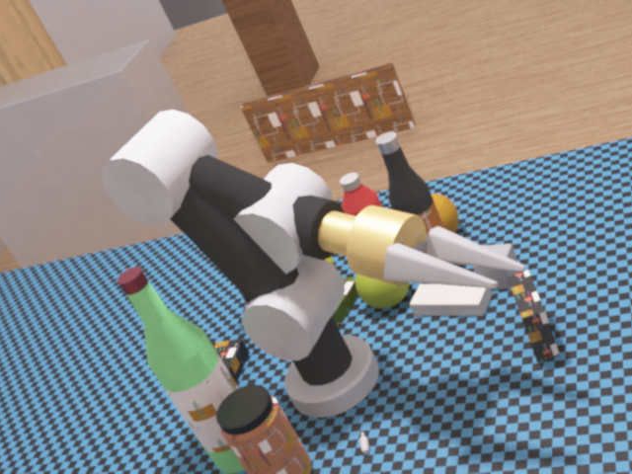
What's the camera depth reading for the bottle at (184, 366)? Report lengths in inches. Digits only.
40.1

Please compute the straight-line distance between the bottle at (184, 366) and the jar at (261, 433). Report lengths in inches. Digits only.
4.7

Which of these is closer to the viewer: the block at (449, 300) or the box at (533, 316)?
box

Need depth of the spot at pixel (233, 241) from the camera. Report lengths in inches. Digits only.
40.8

Nearer to camera: the spot at pixel (200, 457), or the jar at (261, 433)?
jar at (261, 433)

The spot at pixel (575, 451): more than 20 inches from the lens or not?
Yes

What's the z-distance of the spot at pixel (301, 468) from the camera? Report lengths in inches. Digits only.
40.7

Looking at this photo, what's the depth of the spot at pixel (242, 459)? Report lengths in inches. Digits only.
39.8

